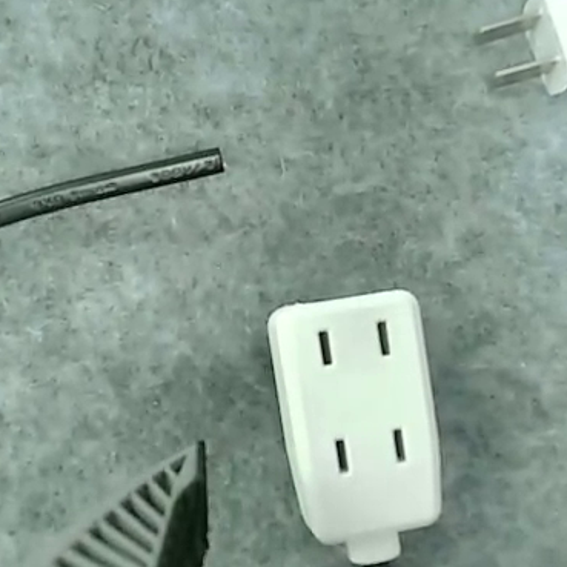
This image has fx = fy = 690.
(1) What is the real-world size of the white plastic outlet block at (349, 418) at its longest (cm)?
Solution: 5.6 cm
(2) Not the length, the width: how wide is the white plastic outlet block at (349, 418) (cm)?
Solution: 3.1 cm
